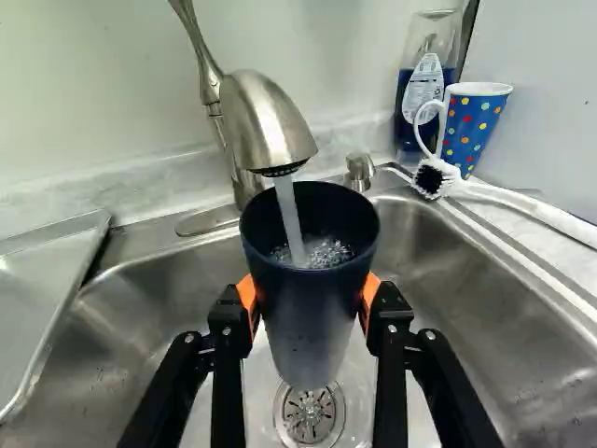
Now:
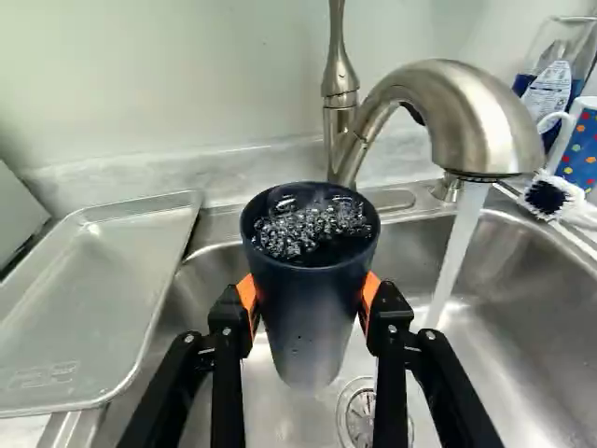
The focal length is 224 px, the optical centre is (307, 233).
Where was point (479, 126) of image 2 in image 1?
[259, 127]
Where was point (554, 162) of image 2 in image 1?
[440, 146]
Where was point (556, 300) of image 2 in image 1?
[449, 268]
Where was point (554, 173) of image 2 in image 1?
[440, 156]
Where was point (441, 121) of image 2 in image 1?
[234, 126]
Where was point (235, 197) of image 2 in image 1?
[150, 211]
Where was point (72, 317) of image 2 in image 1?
out of view
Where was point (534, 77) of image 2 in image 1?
[412, 70]
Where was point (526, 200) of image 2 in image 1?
[416, 183]
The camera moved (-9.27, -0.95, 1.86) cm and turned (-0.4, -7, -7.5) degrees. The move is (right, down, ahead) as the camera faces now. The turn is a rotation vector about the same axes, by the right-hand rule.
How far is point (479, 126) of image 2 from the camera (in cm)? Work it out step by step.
In image 1: (259, 127)
Lens distortion: small
Corrected for the turn = (259, 127) rotated by (0.4, 7, 7.5) degrees = (301, 123)
Parallax in x = 301 - 479 = -178 px
Pixels from centre = 301 - 307 = -6 px
Depth = (focal length * move right - pixels from centre * move ahead) / parallax = (224 * (-9.27) - (-6) * 1.86) / (-178) = (-2076.48 - (-11.16)) / (-178) = -2065.32 / (-178) = 11.6 cm
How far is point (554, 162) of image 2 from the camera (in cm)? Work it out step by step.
In image 1: (440, 146)
Lens distortion: too large to triangulate
Estimated depth ~ 33.7 cm
